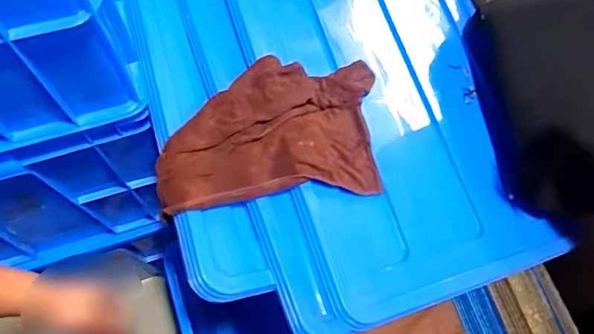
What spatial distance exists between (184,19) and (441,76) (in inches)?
17.08

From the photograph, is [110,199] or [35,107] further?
[110,199]

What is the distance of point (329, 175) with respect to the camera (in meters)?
0.68

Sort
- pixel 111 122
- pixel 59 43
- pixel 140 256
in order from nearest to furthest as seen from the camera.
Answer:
pixel 59 43 → pixel 111 122 → pixel 140 256

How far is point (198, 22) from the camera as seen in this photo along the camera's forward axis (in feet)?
2.51

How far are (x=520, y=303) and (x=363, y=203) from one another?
0.32m

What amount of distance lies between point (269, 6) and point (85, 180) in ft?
1.28

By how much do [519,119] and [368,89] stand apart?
258mm

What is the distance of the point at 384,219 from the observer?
693 millimetres

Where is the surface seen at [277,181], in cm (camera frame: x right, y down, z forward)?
(-2.3, 1.8, 63.9)

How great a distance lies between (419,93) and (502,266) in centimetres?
29.9

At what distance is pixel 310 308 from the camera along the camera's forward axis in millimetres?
619

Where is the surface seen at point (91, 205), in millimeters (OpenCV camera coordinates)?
(-365, 68, 942)

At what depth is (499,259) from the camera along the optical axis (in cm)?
74.1

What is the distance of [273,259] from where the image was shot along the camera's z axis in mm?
626

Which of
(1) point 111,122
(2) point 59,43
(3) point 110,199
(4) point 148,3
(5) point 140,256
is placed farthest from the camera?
(5) point 140,256

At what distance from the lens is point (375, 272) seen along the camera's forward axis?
2.137 ft

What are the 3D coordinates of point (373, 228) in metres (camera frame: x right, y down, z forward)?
(0.100, 0.080, 0.675)

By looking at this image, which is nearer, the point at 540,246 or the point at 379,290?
the point at 379,290

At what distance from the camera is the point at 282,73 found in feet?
2.27

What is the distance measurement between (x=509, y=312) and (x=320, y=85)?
1.477ft

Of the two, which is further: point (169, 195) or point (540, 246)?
point (540, 246)

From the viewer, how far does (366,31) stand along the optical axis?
33.81 inches
